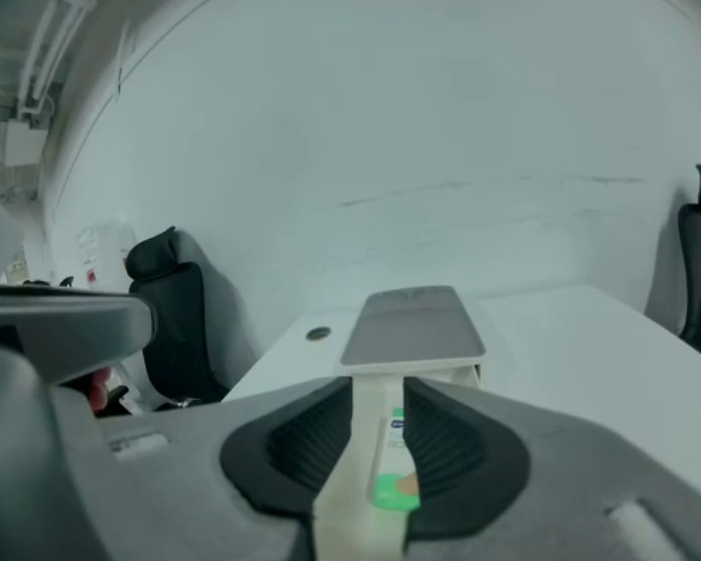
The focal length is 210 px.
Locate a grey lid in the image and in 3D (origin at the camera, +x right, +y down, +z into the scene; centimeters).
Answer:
(416, 325), at (11.0, 7.7, 34.5)

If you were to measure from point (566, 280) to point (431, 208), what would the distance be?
1.585ft

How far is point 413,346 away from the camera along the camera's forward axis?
291 millimetres

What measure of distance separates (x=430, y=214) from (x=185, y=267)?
32.40 inches

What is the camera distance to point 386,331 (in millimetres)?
351

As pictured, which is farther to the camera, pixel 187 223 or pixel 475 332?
pixel 187 223

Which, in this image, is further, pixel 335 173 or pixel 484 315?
pixel 335 173

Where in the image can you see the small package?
[396,486]

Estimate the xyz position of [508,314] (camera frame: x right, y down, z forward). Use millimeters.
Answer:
(378, 87, 432)

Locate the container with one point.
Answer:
(348, 532)

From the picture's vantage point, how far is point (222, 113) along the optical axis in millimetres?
555

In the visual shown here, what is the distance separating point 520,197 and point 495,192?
0.250 feet

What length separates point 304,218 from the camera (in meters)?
0.604

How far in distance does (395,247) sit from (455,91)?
460 mm

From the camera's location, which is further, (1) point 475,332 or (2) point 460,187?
(2) point 460,187

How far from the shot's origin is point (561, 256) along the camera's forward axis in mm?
445

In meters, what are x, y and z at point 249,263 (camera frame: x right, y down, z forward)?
(-0.344, -0.055, 0.699)

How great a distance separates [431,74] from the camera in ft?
1.282

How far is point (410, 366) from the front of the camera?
10.21 inches

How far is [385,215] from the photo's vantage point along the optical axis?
0.546 m
